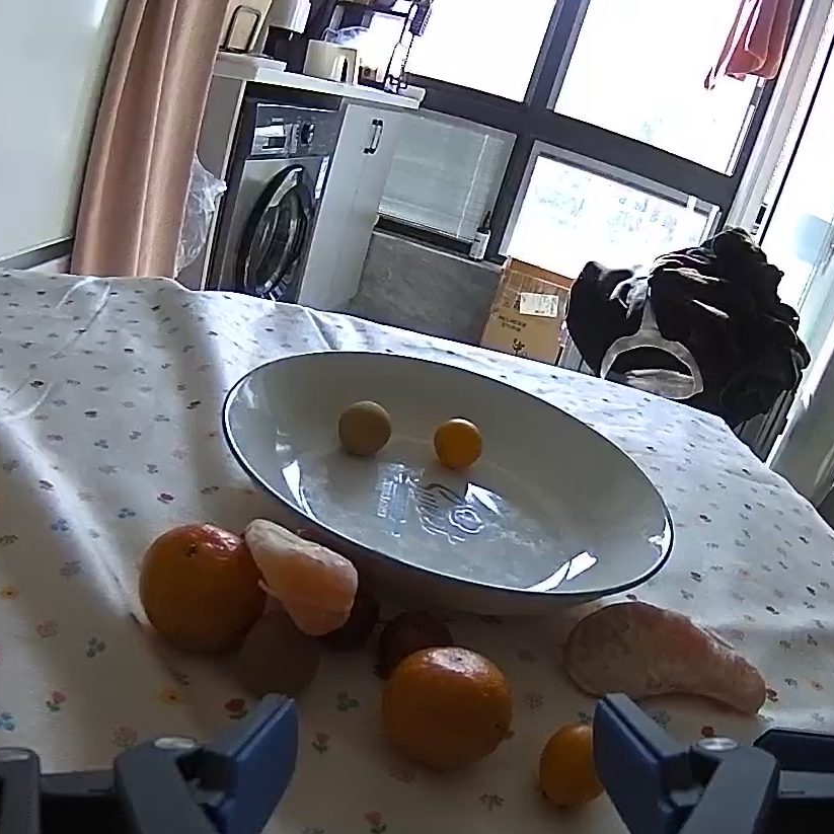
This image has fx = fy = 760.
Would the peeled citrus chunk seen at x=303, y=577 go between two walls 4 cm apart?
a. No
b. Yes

b

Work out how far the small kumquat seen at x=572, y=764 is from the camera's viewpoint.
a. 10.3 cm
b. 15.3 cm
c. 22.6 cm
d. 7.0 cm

c

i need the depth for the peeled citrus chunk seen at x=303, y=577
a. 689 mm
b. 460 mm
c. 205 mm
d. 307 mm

c

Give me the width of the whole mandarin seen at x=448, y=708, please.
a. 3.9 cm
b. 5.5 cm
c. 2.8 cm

a

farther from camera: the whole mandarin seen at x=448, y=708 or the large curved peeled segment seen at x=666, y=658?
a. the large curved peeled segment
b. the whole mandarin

a

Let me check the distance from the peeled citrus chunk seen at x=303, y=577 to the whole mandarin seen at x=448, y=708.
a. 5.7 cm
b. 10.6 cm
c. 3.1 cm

a

